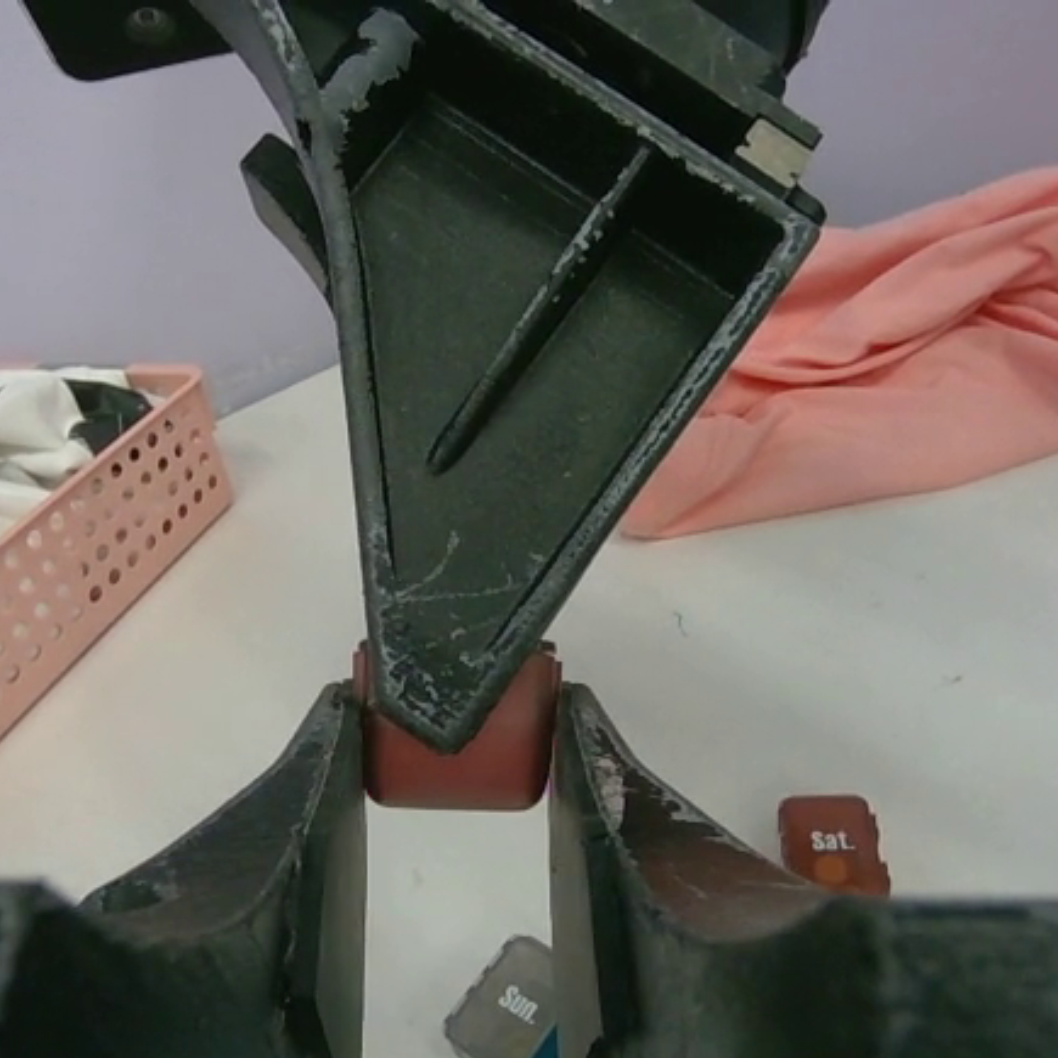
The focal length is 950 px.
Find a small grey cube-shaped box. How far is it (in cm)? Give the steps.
Position in the image: (504, 1015)
Opposite edges: (477, 982), (545, 1033)
Size in the image = √((545 − 477)² + (1033 − 982)²) = 85 px
Actual size ≈ 2.5 cm
Distance = focal length × actual size ÷ size in the image = 950 × 2.5 ÷ 85 = 27.9 cm
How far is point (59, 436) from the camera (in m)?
0.506
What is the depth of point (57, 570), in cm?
45.9
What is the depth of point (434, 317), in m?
0.126
